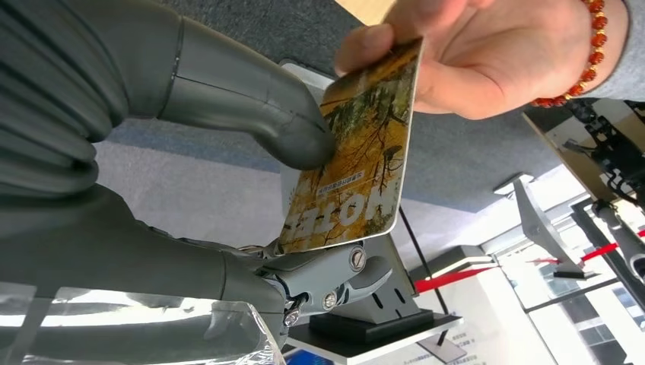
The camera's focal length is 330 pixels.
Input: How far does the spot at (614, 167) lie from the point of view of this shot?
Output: 1.648 meters
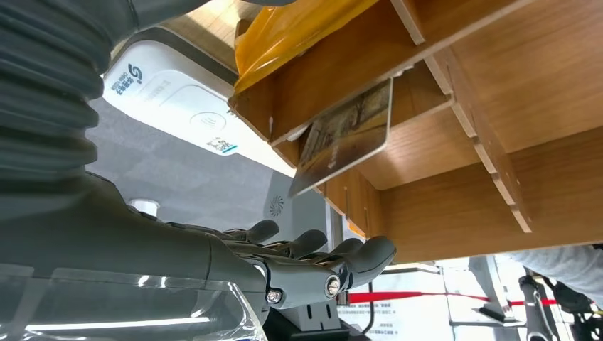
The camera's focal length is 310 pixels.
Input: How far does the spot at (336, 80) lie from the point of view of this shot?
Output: 0.144 meters
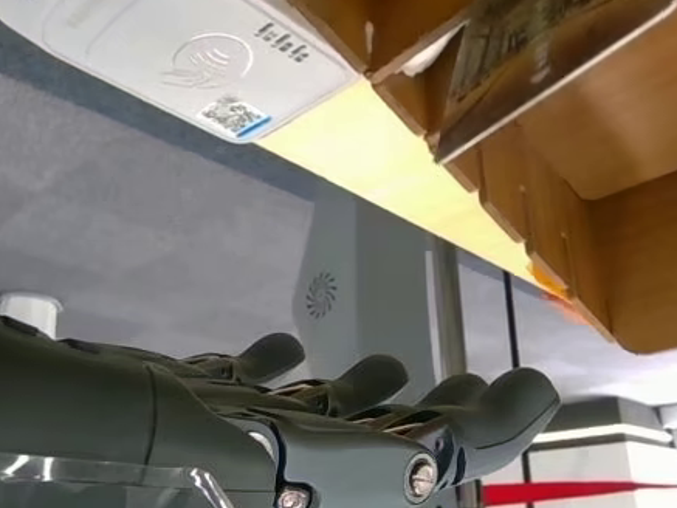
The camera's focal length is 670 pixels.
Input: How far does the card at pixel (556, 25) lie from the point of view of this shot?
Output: 0.125 meters
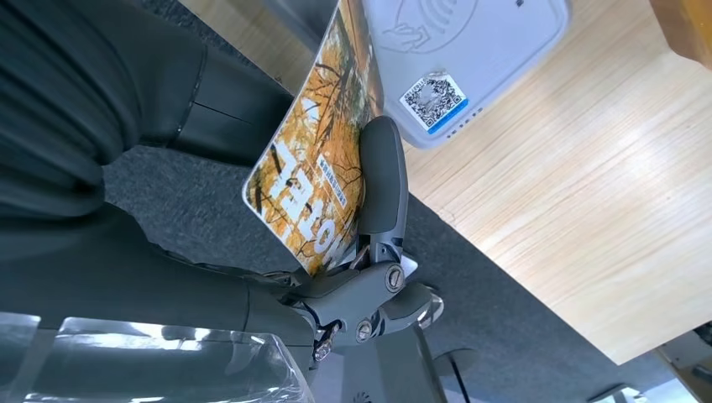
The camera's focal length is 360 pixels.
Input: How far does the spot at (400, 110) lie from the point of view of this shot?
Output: 0.159 meters
